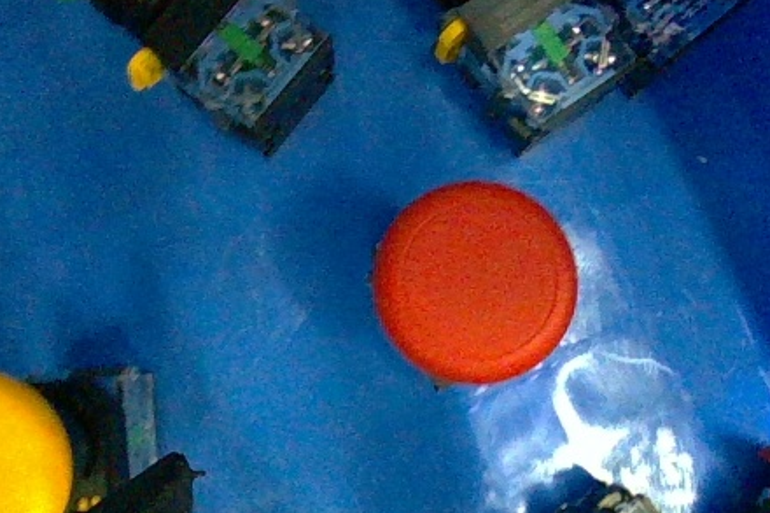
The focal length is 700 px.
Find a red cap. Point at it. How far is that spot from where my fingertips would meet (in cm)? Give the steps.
Where the fingertips would meet: at (472, 482), depth ≈ 10.2 cm
Red cap: at (473, 265), depth ≈ 12.1 cm
Ahead = object depth - fingertip depth = 12.1 - 10.2 = 1.9 cm
Right of the fingertips ≈ 0.2 cm
Down from the fingertips ≈ -3.3 cm
Straight-line distance = sqrt(ahead^2 + right^2 + down^2) = sqrt(1.9^2 + 0.2^2 + (-3.3)^2) = 3.8 cm
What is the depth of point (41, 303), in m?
0.185
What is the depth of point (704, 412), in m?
0.187
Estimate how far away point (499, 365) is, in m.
0.120
